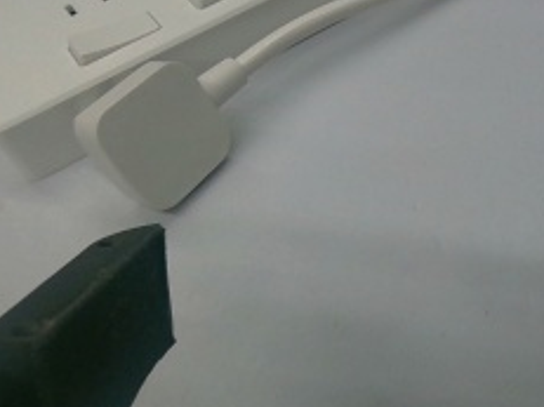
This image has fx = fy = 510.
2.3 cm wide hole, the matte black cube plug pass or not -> I can't see the matte black cube plug here.
Where in the image do you see the white plug, and how far from the camera (in cm)? -> (154,132), 15.0 cm
